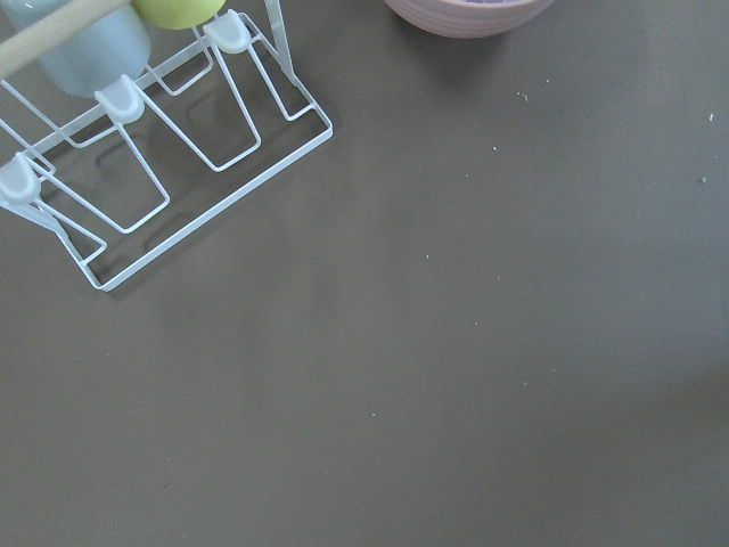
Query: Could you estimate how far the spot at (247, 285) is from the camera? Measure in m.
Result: About 0.423 metres.
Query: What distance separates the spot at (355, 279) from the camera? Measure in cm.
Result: Looks like 42.6 centimetres.
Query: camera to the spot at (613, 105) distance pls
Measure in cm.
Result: It's roughly 45.8 centimetres from the lens.
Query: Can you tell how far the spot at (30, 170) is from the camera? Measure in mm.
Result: I'd estimate 274 millimetres.
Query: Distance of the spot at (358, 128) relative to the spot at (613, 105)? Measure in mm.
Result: approx 222 millimetres
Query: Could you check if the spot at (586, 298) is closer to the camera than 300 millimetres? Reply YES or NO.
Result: NO
